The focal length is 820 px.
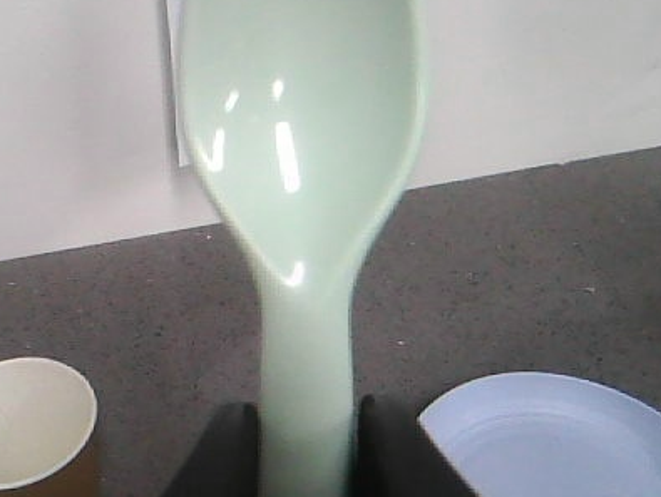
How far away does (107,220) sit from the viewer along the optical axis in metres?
0.754

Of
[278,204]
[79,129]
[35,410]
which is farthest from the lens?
[79,129]

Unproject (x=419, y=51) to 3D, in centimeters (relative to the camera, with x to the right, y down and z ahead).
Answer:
(1.4, -3.2, 13.4)

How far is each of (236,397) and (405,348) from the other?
0.468 feet

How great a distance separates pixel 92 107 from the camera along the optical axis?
684 mm

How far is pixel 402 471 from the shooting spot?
95 mm

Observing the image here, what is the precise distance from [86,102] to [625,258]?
1.630ft

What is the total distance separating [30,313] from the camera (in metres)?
0.687

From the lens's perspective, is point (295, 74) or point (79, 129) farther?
point (79, 129)

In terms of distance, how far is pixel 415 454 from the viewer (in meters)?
0.099

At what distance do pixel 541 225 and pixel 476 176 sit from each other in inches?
3.83

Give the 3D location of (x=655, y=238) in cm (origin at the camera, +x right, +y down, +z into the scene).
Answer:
(30.7, -0.9, 79.6)

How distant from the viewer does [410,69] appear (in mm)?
132

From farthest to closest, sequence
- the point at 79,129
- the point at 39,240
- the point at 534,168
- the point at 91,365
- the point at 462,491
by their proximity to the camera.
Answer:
the point at 534,168 > the point at 39,240 > the point at 79,129 > the point at 91,365 > the point at 462,491

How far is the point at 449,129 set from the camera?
0.825 metres

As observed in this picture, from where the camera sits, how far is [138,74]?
0.678 meters

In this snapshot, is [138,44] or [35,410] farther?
[138,44]

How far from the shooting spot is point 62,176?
2.337 feet

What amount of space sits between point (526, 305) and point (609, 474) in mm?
178

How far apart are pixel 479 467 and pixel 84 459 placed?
0.271 metres

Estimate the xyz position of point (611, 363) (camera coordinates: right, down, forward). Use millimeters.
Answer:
(222, 91, 663)

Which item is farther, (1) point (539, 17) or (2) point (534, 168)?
(2) point (534, 168)

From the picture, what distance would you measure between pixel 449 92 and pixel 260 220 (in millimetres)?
703
